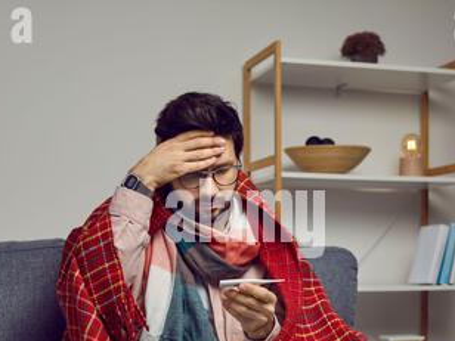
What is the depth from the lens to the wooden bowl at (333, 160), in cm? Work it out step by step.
Edge pixels: (284, 152), (370, 152)
Actual size parallel to the image plane ≈ 29.6 cm
Size in the image = 370 - 284 = 86 px
Focal length ≈ 770 px
Distance = focal length · actual size / size in the image = 770 · 29.6 / 86 = 265.0 cm
